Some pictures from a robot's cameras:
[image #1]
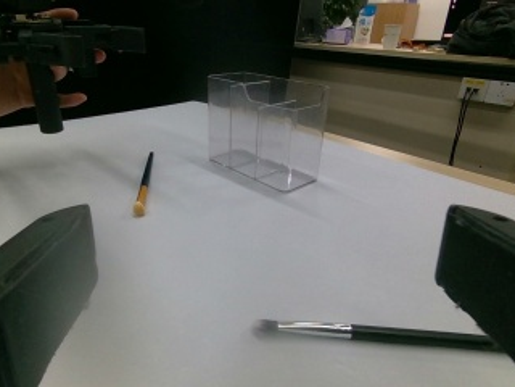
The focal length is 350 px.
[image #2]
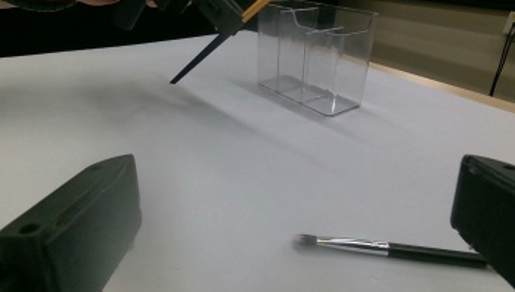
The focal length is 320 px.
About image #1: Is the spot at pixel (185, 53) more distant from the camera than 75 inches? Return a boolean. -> False
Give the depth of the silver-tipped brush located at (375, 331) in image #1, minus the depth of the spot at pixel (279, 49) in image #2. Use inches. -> -6.6 inches.
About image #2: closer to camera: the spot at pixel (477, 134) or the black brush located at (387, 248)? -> The black brush located at (387, 248).
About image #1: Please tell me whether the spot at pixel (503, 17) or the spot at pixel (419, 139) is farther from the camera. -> The spot at pixel (419, 139).
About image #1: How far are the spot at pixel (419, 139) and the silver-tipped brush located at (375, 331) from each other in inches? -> 55.4 inches.
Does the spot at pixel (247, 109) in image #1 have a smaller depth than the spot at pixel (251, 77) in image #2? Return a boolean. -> True
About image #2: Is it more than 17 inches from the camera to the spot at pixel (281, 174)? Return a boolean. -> False
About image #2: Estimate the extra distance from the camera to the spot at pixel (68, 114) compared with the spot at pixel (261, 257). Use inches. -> 6.2 inches.
